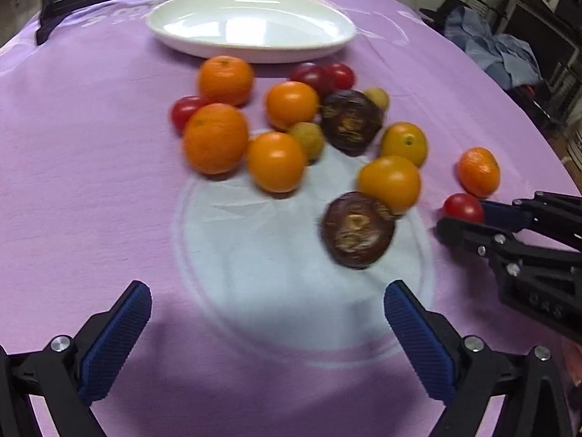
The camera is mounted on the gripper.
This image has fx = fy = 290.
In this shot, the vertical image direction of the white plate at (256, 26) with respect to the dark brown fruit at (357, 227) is up.
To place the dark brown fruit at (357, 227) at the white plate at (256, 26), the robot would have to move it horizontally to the left in the image.
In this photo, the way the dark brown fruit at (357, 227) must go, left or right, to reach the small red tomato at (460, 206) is right.
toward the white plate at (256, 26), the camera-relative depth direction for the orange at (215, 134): farther
